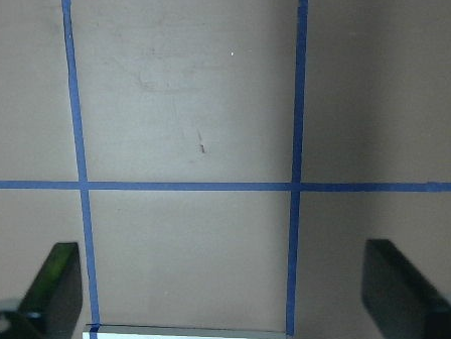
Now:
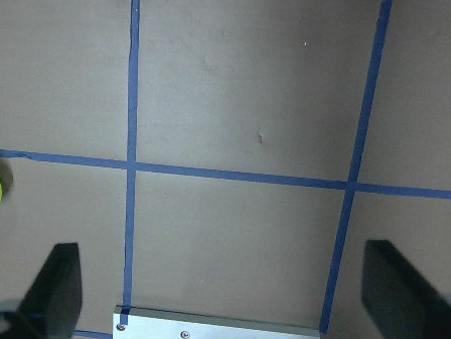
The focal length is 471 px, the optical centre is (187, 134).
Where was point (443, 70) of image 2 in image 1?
[367, 66]
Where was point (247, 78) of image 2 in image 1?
[181, 91]
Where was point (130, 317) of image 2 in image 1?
[99, 335]
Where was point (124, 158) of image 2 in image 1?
[76, 179]
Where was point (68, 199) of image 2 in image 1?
[28, 223]
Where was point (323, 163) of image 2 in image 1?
[266, 167]
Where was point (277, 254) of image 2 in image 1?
[234, 260]
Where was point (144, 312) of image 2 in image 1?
[113, 328]
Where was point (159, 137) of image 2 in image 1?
[106, 156]
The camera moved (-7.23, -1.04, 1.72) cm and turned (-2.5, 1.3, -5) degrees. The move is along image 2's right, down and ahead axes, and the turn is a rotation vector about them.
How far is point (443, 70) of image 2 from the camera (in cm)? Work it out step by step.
Match in image 1: (367, 66)
Lens distortion: small
Corrected for the turn = (367, 66) rotated by (2.5, -1.3, 5) degrees = (362, 61)
Disparity in x = 362 - 443 = -81 px
Pixels from centre = 362 - 187 = 175 px
Depth = (focal length * move right - pixels from centre * move ahead) / disparity = (471 * (-7.23) - 175 * 1.72) / (-81) = (-3405.33 - 301) / (-81) = -3706.33 / (-81) = 45.8 cm
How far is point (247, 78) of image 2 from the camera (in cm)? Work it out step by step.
Match in image 1: (181, 91)
Lens distortion: small
Corrected for the turn = (181, 91) rotated by (2.5, -1.3, 5) degrees = (175, 69)
Disparity in x = 175 - 247 = -72 px
Pixels from centre = 175 - 187 = -12 px
Depth = (focal length * move right - pixels from centre * move ahead) / disparity = (471 * (-7.23) - (-12) * 1.72) / (-72) = (-3405.33 - (-20.64)) / (-72) = -3384.69 / (-72) = 47.0 cm
